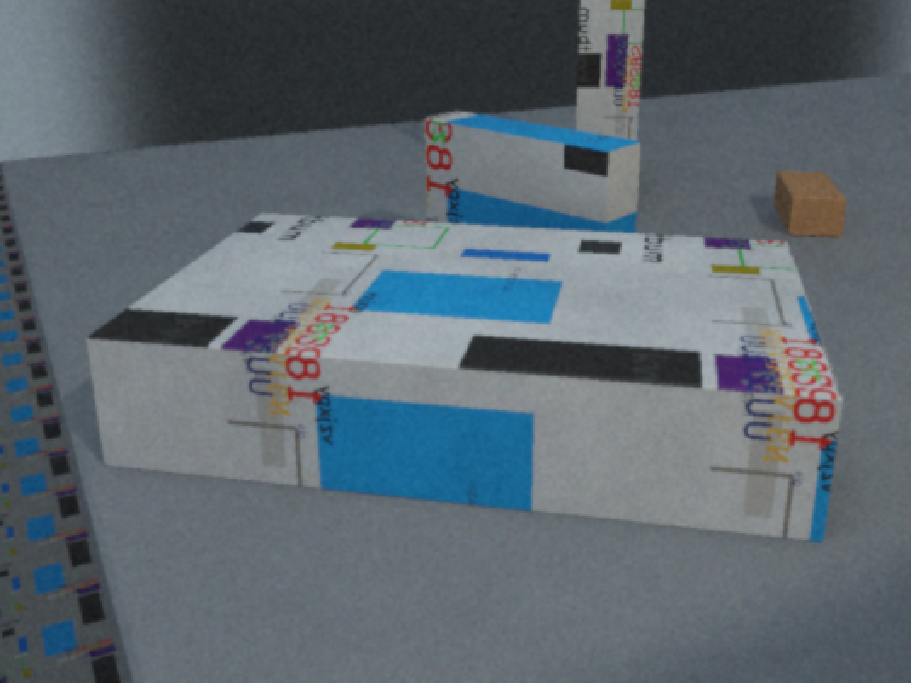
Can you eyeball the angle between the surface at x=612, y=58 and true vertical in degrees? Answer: 0
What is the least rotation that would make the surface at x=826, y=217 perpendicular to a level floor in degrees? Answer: 0
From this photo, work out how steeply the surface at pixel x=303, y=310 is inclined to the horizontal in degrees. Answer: 0
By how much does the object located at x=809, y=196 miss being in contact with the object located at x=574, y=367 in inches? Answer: 5.5
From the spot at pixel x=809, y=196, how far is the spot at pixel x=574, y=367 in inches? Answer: 10.7
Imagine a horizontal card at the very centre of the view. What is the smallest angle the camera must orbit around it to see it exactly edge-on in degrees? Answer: 24
